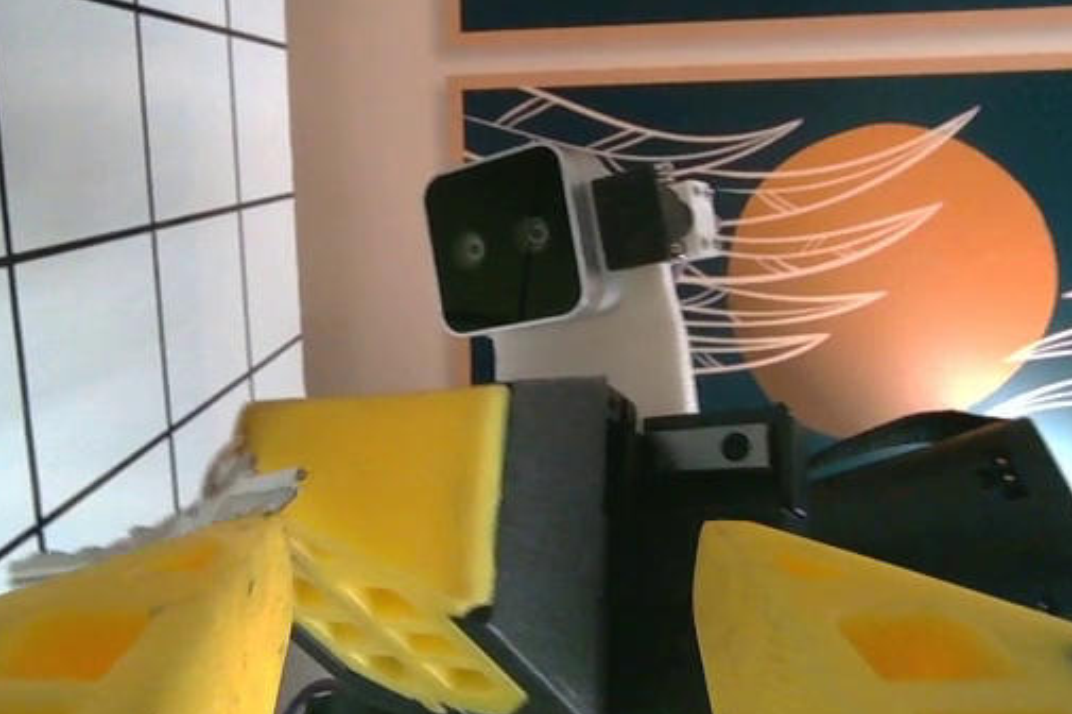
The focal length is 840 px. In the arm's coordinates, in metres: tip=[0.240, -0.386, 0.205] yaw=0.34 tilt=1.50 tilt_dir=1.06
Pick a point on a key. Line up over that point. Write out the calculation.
Key: pixel (247, 485)
Where the gripper would land: left of the image
Offset right in the image ≈ 0.018 m
Offset up in the image ≈ 0.008 m
Image right, in the arm's axes = (cos(yaw), sin(yaw)) = (cos(0.34), sin(0.34)) = (0.943, 0.333)
Image up, in the arm's axes = (-sin(yaw), cos(yaw)) = (-0.333, 0.943)
Move = offset right × image right + offset up × image up = 0.018 × (0.943, 0.333) + 0.008 × (-0.333, 0.943) = (0.014, 0.014) m
Target = tip + move = (0.240, -0.386) + (0.014, 0.014) = (0.254, -0.372) m
Distance to move = √(0.014² + 0.014²) = 0.01980 m
Lined up before the move (within 0.02 m)? 0.01980 < 0.02, so yes
